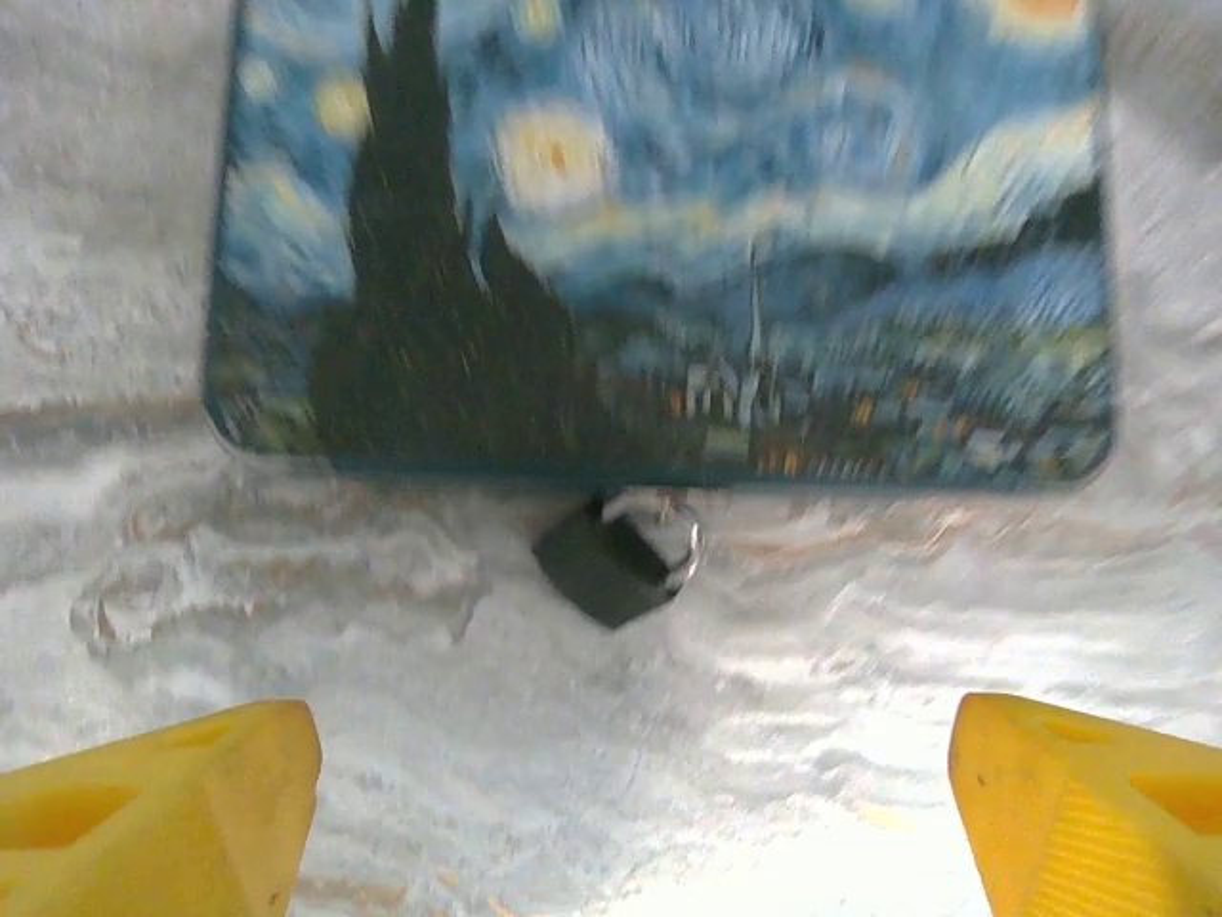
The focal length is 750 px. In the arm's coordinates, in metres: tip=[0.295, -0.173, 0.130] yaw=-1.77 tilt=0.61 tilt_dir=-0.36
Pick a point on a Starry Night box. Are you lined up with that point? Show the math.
Starry Night box: pixel (592, 243)
Spot straight below the gripper: (585, 652)
Error right in the image ~ -0.003 m
Error up in the image ~ 0.081 m
Image right, in the arm's axes = (cos(yaw), sin(yaw)) = (cos(-1.77), sin(-1.77)) = (-0.198, -0.980)
Image up, in the arm's axes = (-sin(yaw), cos(yaw)) = (0.980, -0.198)
Move = error right * image right + error up * image up = -0.003 * (-0.198, -0.980) + 0.081 * (0.980, -0.198) = (0.080, -0.013) m
Target = tip + move = (0.295, -0.173) + (0.080, -0.013) = (0.375, -0.186) m
Distance to move = sqrt(0.080**2 + (-0.013)**2) = 0.081 m
Lined up (within 0.02 m)? 0.081 >= 0.02, so no
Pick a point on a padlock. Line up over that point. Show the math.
Padlock: pixel (596, 554)
Spot straight below the gripper: (585, 652)
Error right in the image ~ 0.001 m
Error up in the image ~ 0.026 m
Image right, in the arm's axes = (cos(yaw), sin(yaw)) = (cos(-1.77), sin(-1.77)) = (-0.198, -0.980)
Image up, in the arm's axes = (-sin(yaw), cos(yaw)) = (0.980, -0.198)
Move = error right * image right + error up * image up = 0.001 * (-0.198, -0.980) + 0.026 * (0.980, -0.198) = (0.025, -0.006) m
Target = tip + move = (0.295, -0.173) + (0.025, -0.006) = (0.320, -0.179) m
Distance to move = sqrt(0.025**2 + (-0.006)**2) = 0.026 m
Lined up before moving (within 0.02 m)? 0.026 >= 0.02, so no
